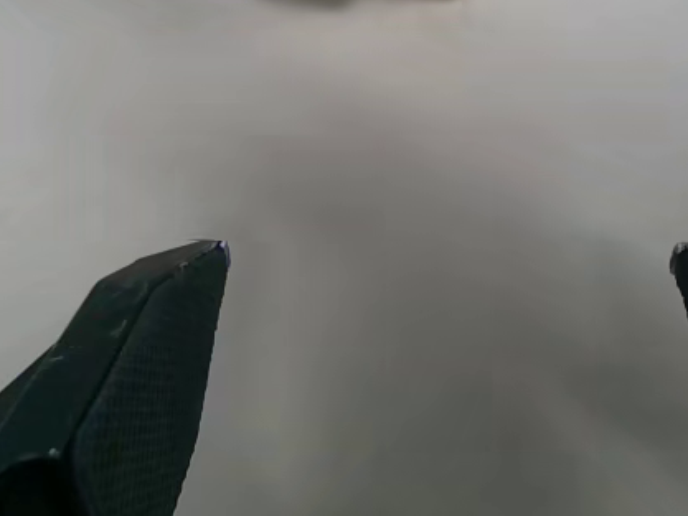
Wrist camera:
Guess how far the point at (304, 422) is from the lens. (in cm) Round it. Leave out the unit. 11
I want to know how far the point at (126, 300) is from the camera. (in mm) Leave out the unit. 74
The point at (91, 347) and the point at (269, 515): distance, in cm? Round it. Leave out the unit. 4
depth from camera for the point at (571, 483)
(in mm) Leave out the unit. 91
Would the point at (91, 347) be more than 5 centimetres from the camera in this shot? Yes.
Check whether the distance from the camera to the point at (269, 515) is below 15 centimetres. Yes.
